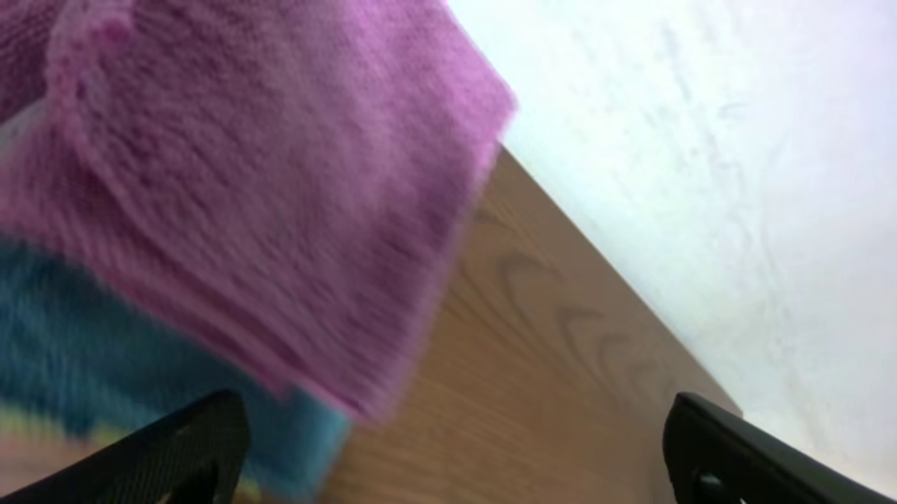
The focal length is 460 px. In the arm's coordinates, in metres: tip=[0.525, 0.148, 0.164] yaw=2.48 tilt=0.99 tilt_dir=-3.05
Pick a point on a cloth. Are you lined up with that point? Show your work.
Cloth: at (101, 371)
Going straight down, the gripper lands at: (174, 361)
Offset right in the picture ~ -0.026 m
Offset up in the picture ~ -0.002 m
Picture right, in the arm's axes = (cos(yaw), sin(yaw)) = (cos(2.48), sin(2.48)) = (-0.789, 0.614)
Picture up, in the arm's axes = (-sin(yaw), cos(yaw)) = (-0.614, -0.789)
Move = offset right * picture right + offset up * picture up = -0.026 * (-0.789, 0.614) + (-0.002) * (-0.614, -0.789) = (0.022, -0.014) m
Target = tip + move = (0.525, 0.148) + (0.022, -0.014) = (0.547, 0.134) m
Length of the move = sqrt(0.022**2 + (-0.014)**2) = 0.026 m
Lined up (within 0.02 m)? 0.026 >= 0.02, so no
